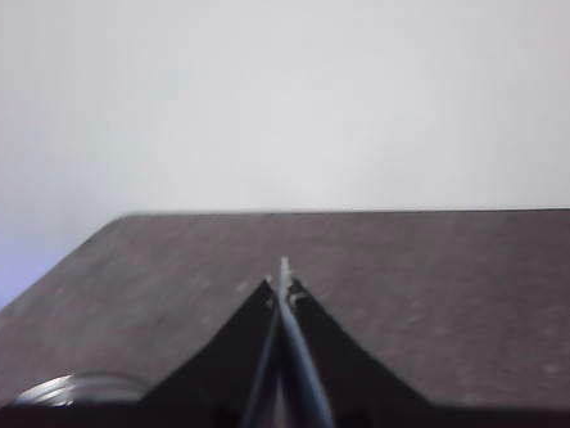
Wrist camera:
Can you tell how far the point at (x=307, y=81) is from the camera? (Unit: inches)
32.3 in
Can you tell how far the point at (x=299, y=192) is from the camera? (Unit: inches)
36.9 in
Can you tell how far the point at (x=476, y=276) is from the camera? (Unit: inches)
27.1 in
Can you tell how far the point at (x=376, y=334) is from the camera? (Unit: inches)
25.9 in
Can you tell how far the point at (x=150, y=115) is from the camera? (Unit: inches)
38.8 in
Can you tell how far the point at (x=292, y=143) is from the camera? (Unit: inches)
35.0 in
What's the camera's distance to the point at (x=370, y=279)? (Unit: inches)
29.3 in
